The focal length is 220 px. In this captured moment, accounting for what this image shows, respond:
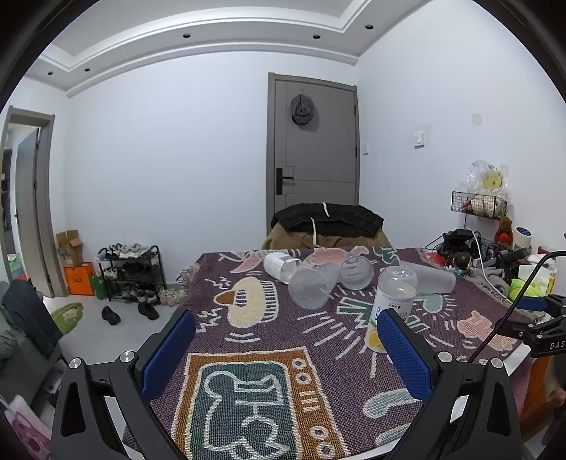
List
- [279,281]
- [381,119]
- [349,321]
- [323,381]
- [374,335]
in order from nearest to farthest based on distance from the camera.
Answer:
[323,381], [374,335], [349,321], [279,281], [381,119]

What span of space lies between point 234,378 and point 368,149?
2.00 meters

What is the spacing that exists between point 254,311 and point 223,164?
1614 mm

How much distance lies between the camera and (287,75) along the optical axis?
1.57 m

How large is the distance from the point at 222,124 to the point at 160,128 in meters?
0.59

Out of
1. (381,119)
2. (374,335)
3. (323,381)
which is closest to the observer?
(323,381)

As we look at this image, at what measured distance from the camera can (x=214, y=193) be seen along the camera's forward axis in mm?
1779

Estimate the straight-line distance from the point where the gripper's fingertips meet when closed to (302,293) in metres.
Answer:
0.31

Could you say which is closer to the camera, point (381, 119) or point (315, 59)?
point (381, 119)

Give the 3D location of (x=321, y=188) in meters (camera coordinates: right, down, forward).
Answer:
(0.333, -0.526, 1.932)

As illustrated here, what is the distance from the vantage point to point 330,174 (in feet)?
6.28

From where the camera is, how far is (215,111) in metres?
1.57

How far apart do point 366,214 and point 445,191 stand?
573 millimetres

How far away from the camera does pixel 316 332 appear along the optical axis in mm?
360

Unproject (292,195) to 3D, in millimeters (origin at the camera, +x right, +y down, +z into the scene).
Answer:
(62, -447, 1899)

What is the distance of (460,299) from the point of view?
40.9cm

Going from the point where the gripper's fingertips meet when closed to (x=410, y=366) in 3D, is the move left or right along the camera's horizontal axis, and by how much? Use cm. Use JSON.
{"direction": "right", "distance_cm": 5.3}

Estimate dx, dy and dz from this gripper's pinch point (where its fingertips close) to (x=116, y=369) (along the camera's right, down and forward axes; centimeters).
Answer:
(-6.0, 0.9, -8.0)

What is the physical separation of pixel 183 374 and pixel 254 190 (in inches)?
68.24

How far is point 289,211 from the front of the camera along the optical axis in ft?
3.13

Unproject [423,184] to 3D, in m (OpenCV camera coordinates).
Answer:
(0.876, -0.386, 1.137)

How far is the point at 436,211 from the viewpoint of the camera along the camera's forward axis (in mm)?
1049

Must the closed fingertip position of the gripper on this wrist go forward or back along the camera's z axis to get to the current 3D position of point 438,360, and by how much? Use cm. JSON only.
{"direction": "back", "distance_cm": 7.0}

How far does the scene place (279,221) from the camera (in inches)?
36.26

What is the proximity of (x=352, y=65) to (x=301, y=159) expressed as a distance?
1274mm

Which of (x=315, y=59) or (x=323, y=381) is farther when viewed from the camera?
(x=315, y=59)
